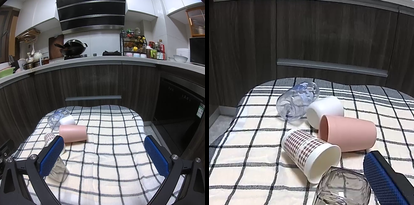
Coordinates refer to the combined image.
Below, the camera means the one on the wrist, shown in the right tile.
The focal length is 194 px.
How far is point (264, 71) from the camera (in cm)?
104.3
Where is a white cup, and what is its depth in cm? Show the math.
Pixel: (325, 109)
Edge pixels: (307, 119), (341, 101)
Span in the image = √((341 − 307)² + (119 − 101)²) = 38 px
Real span ≈ 8.6 cm
Distance = focal length × real span / span in the image = 194 × 8.6 / 38 = 43.9 cm
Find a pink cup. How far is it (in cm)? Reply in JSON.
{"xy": [347, 133], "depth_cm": 33.5}
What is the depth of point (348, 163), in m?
0.340
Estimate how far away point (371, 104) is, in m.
0.524
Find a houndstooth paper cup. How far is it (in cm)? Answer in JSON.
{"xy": [311, 155], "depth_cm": 28.2}
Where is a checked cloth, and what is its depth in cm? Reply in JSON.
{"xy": [254, 199], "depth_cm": 27.3}
